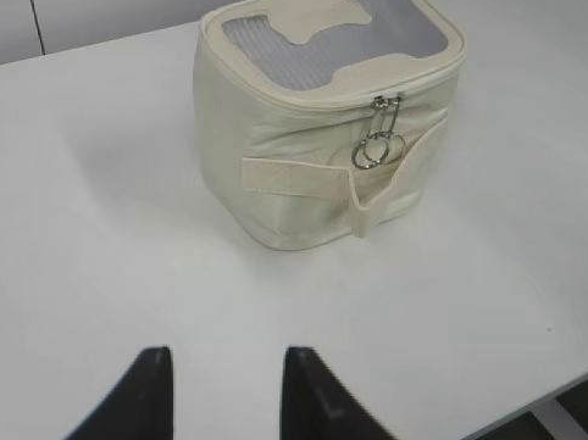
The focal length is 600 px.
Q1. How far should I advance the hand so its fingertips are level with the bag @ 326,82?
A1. Looks like 29.8 cm.

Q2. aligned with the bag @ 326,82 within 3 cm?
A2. No

